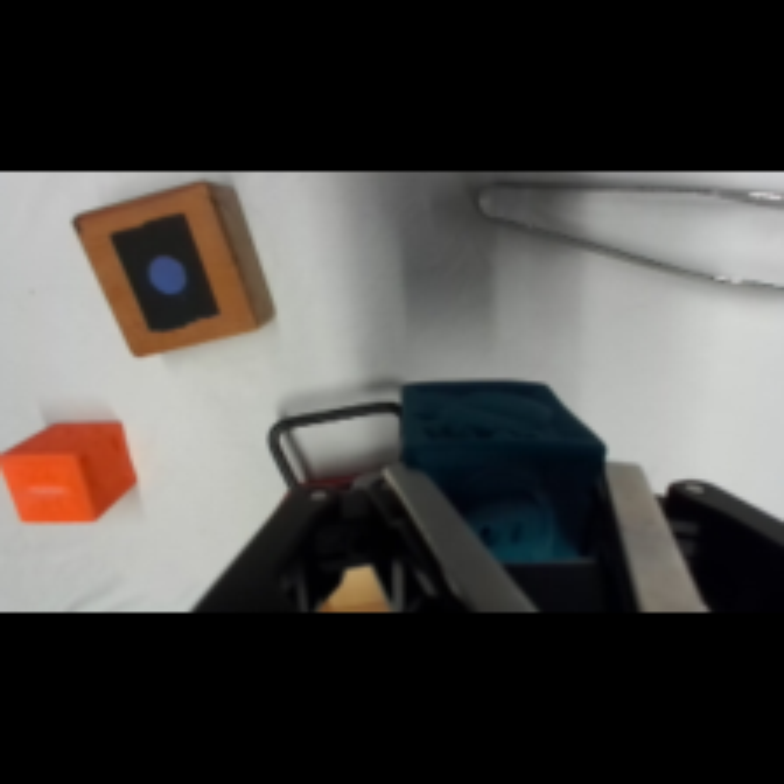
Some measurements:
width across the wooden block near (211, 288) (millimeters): 90
